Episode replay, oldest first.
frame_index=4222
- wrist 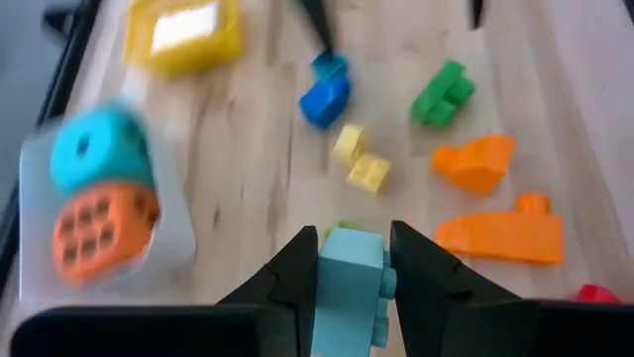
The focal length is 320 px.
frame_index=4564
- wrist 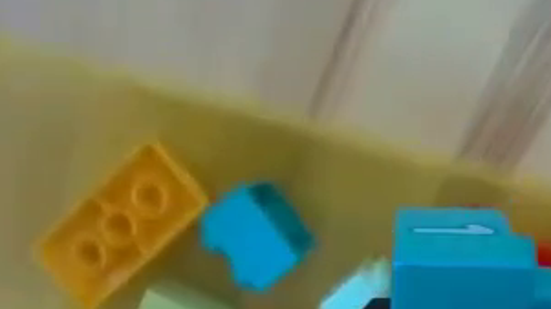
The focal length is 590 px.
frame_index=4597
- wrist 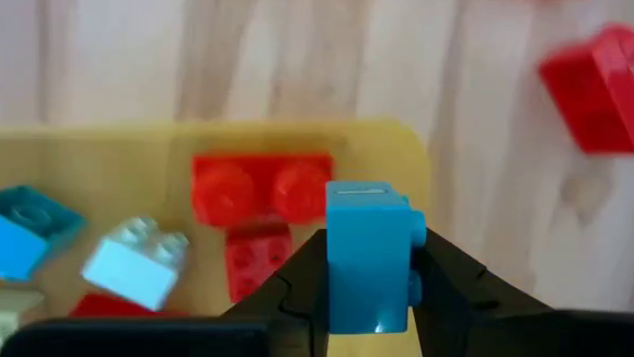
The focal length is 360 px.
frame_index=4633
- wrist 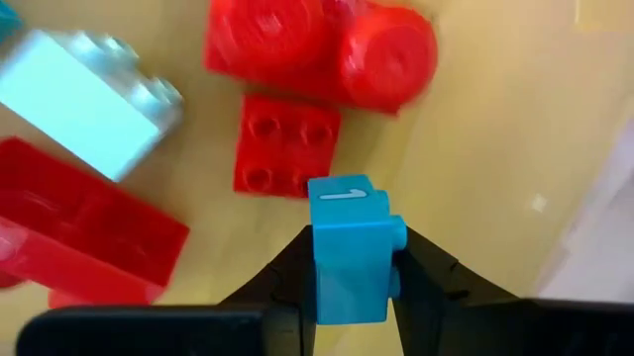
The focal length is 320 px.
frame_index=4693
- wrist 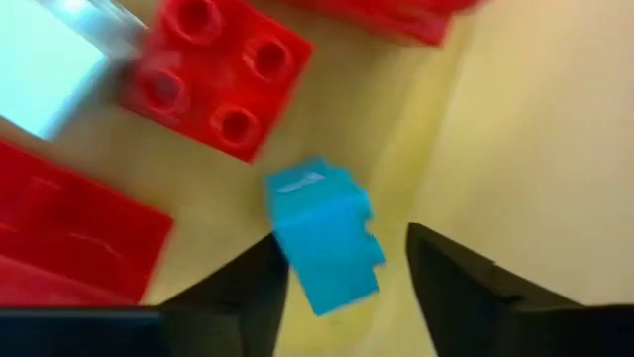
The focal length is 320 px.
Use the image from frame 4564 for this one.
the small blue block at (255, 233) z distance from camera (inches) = 7.9
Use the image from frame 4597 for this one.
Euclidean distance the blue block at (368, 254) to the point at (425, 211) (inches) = 5.0
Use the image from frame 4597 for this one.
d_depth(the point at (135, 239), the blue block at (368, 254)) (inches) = 2.7
